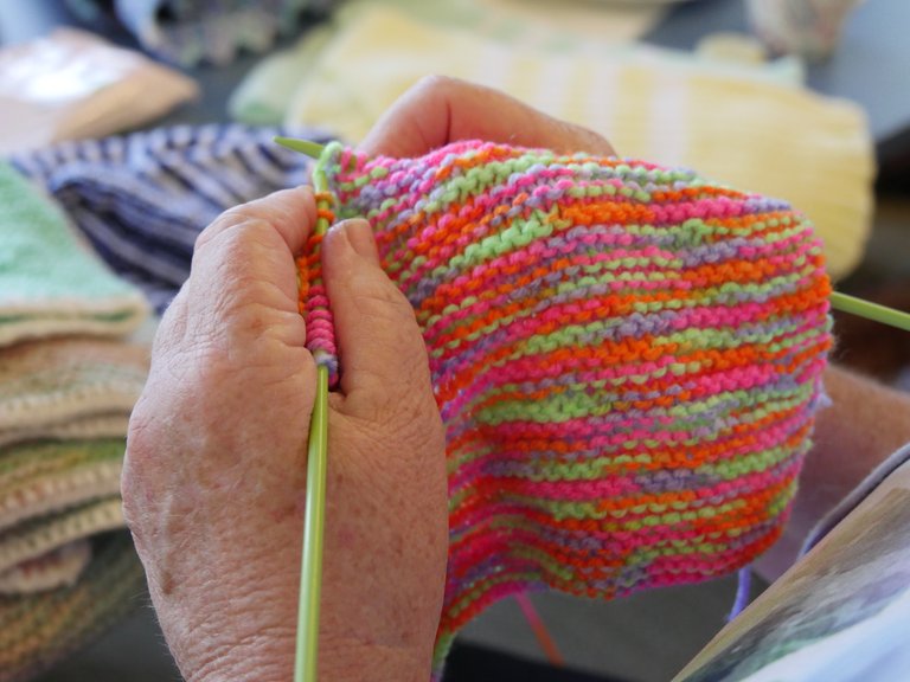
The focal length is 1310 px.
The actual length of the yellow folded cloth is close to 11 inches.
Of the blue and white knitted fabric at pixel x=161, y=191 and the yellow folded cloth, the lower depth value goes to the blue and white knitted fabric.
